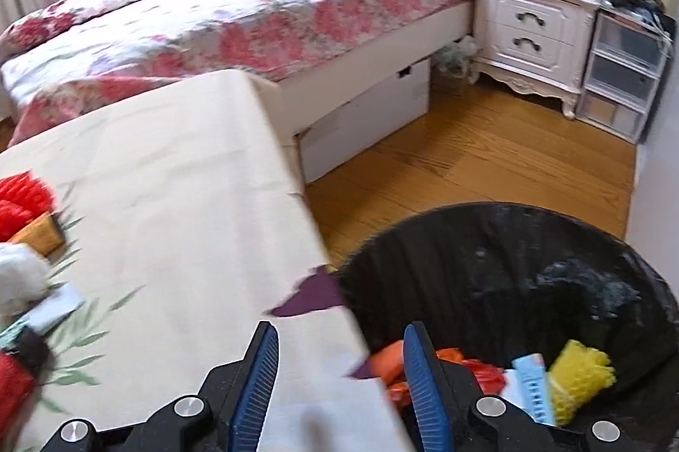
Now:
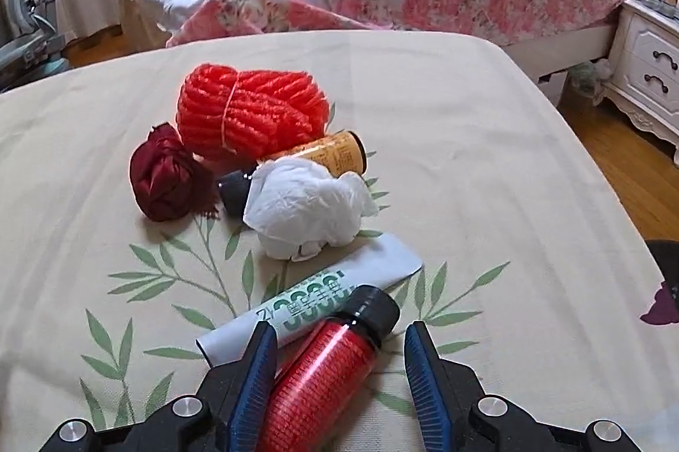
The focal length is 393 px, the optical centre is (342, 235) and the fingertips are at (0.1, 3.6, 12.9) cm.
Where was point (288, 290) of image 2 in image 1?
out of view
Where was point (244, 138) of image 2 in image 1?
out of view
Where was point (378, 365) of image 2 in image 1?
[44, 380]
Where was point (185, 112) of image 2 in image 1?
out of view
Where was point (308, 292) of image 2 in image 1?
[0, 338]
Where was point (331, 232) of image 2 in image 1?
[18, 291]
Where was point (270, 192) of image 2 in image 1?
out of view
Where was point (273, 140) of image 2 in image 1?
[3, 232]
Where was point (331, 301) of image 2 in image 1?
[7, 342]
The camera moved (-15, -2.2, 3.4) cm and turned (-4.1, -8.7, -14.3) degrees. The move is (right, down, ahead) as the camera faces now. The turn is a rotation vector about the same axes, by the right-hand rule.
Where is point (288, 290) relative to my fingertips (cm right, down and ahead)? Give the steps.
In image 1: out of view, so can't triangulate
Depth: about 14.4 cm
Right of the camera = (x - centre x) * depth / focal length = (288 - 342) * 14.4 / 393 = -2.0 cm
Down from the camera = (y - centre y) * depth / focal length = (290 - 235) * 14.4 / 393 = 2.0 cm
From the fingertips = (right, down, depth) - fingertips = (-2.0, 2.0, 14.4) - (0.1, 3.6, 12.9) = (-2.1, -1.6, 1.5) cm
Between the fingers? no
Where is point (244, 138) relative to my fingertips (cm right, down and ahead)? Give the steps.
In image 1: out of view, so can't triangulate
Depth: about 17.7 cm
Right of the camera: about -4.6 cm
Down from the camera: about -4.6 cm
From the fingertips = (right, down, depth) - fingertips = (-4.6, -4.6, 17.7) - (0.1, 3.6, 12.9) = (-4.7, -8.2, 4.8) cm
Between the fingers? no
